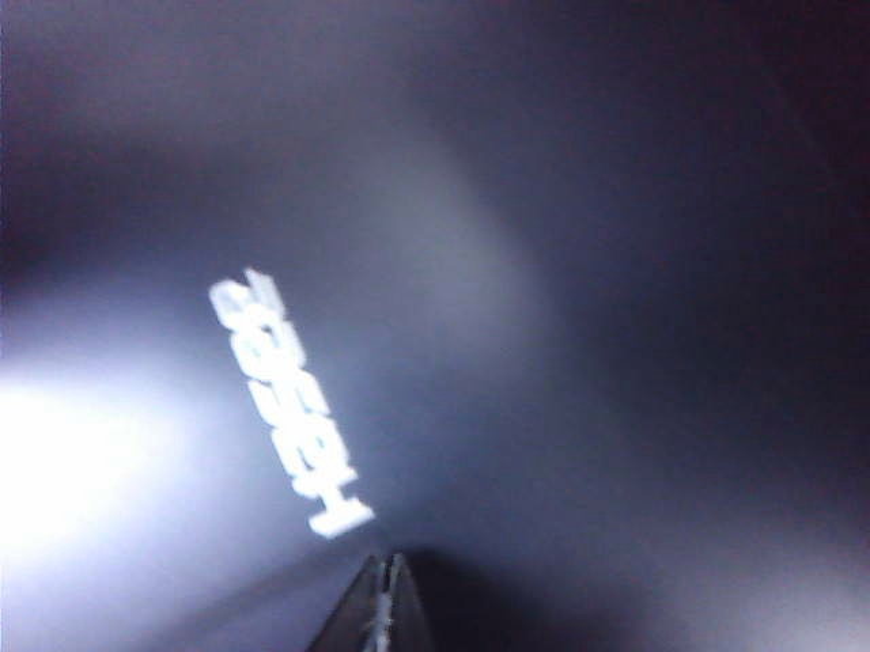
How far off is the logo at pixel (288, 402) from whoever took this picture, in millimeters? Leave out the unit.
117

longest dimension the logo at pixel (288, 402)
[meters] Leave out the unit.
0.05

